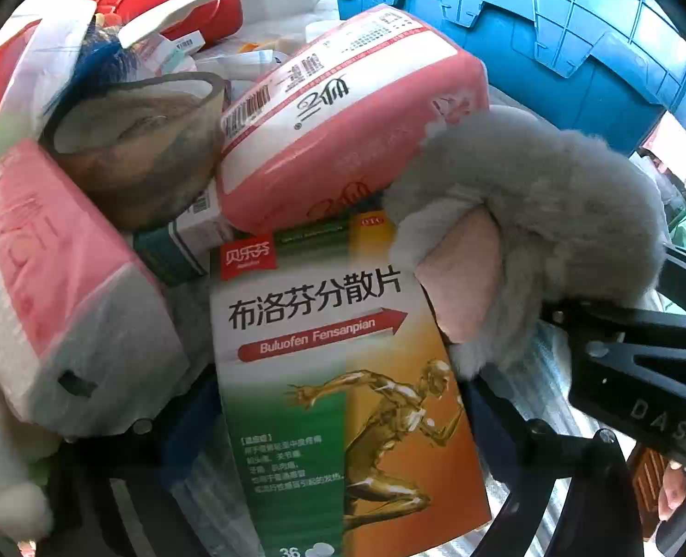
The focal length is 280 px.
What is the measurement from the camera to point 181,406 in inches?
2.98

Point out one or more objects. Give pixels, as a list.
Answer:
- pink tissue pack [348,128]
- green-and-orange medicine box [343,418]

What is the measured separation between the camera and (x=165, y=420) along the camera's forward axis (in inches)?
2.64

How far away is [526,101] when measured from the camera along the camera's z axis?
9.46 inches

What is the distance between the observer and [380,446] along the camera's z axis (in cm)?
8.1

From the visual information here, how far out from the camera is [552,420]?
0.365ft

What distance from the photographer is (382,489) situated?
0.238ft

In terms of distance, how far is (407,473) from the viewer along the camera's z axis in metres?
0.075
